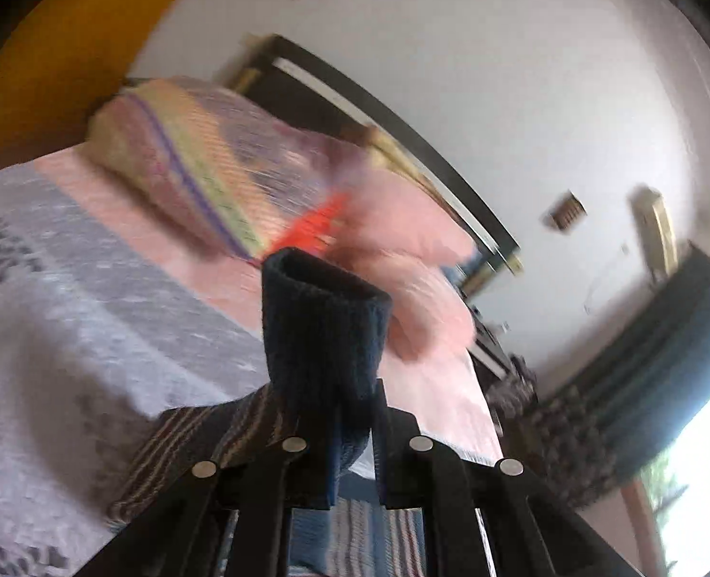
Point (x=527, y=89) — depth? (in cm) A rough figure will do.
approx. 125 cm
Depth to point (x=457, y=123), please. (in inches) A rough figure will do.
approx. 55 in
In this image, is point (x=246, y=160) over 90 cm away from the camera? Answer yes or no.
no
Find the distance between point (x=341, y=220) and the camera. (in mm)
approx. 857 mm
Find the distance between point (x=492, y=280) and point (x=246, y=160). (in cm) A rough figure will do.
approx. 177 cm
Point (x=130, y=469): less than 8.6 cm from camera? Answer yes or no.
no
